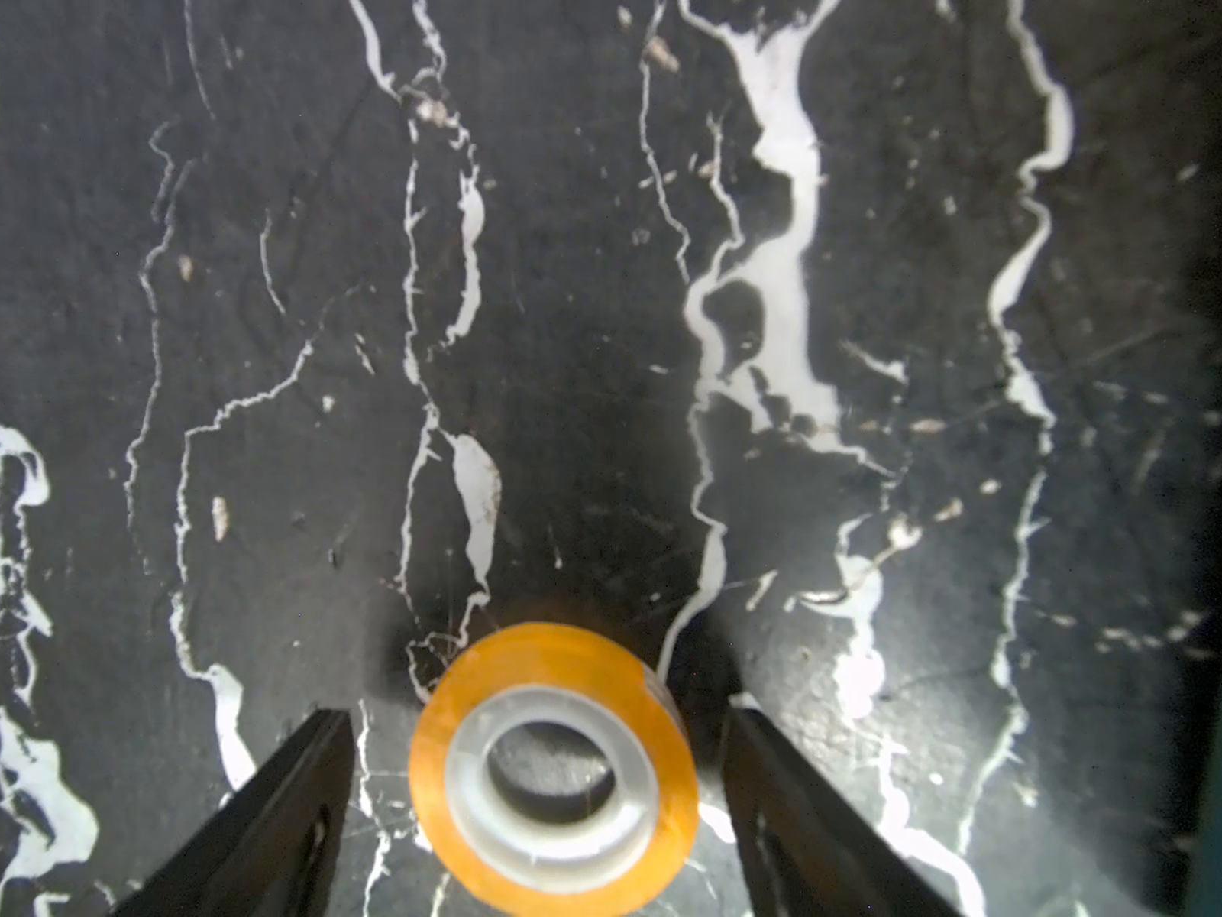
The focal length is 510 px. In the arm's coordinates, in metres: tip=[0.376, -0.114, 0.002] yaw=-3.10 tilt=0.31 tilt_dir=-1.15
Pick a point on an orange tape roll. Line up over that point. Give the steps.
Orange tape roll: pixel (624, 717)
Spot straight below the gripper: (540, 737)
Error right in the image ≈ 0.015 m
Error up in the image ≈ 0.016 m
Image right, in the arm's axes = (cos(yaw), sin(yaw)) = (cos(-3.10), sin(-3.10)) = (-0.999, -0.042)
Image up, in the arm's axes = (-sin(yaw), cos(yaw)) = (0.042, -0.999)
Move = error right · image right + error up · image up = 0.015 · (-0.999, -0.042) + 0.016 · (0.042, -0.999) = (-0.014, -0.017) m
Goal = tip + move = (0.376, -0.114) + (-0.014, -0.017) = (0.362, -0.131) m
Distance to move = √((-0.014)² + (-0.017)²) = 0.022 m
Already lined up (within 0.02 m)? 0.022 ≥ 0.02, so no
